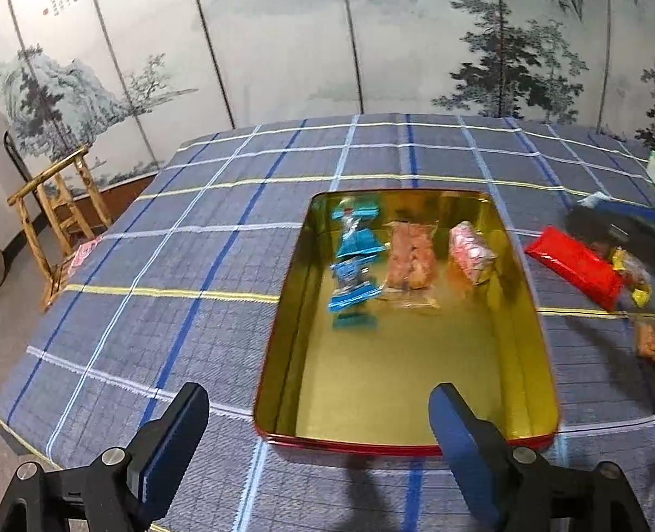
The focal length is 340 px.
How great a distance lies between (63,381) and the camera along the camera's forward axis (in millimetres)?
253

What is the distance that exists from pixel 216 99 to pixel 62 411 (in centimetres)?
121.5

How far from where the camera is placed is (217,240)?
0.38 metres

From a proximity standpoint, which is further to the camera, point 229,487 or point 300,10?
point 300,10

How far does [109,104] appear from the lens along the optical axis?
1.18m

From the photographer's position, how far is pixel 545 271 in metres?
0.28

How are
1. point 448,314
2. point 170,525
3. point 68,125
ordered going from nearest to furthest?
point 170,525, point 448,314, point 68,125

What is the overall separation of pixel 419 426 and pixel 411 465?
0.03 m

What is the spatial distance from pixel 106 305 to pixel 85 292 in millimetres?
65

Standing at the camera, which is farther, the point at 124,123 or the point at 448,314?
the point at 124,123

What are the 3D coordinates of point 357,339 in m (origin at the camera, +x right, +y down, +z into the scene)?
(0.023, 0.056, 0.255)

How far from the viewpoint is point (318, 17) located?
88.4cm

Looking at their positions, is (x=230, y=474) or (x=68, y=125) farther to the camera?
(x=68, y=125)

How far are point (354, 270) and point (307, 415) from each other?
12.3 cm

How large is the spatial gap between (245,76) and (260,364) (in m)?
1.15

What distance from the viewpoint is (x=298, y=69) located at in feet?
3.37

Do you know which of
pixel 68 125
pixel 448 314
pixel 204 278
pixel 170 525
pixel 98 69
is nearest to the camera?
pixel 170 525

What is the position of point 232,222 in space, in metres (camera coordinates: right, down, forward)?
(-0.117, -0.055, 0.403)

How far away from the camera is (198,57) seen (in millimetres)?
1017

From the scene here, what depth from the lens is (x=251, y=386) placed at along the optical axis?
235 mm

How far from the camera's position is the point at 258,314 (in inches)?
11.29

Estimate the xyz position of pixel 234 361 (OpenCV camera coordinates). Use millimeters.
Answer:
(-75, 76, 254)

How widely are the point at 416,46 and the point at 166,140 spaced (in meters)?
1.09
